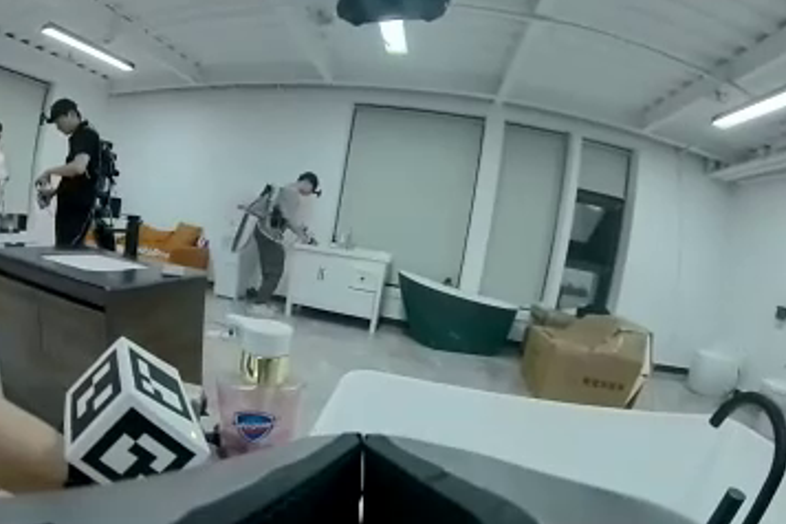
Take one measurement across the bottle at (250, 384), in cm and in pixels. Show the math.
Real span ≈ 6.1 cm
Edge pixels: (219, 387), (296, 382)
Span in the image = √((296 − 219)² + (387 − 382)²) = 77 px
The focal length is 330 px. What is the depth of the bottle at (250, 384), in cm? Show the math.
Distance from the camera = focal length × real span ÷ span in the image = 330 × 6.1 ÷ 77 = 26.1 cm
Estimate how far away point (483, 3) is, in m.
2.024
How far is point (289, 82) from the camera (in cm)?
355.7
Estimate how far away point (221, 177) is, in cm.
403.3
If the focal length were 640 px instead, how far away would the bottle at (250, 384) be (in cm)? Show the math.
Distance from the camera = focal length × real span ÷ span in the image = 640 × 6.1 ÷ 77 = 50.7 cm
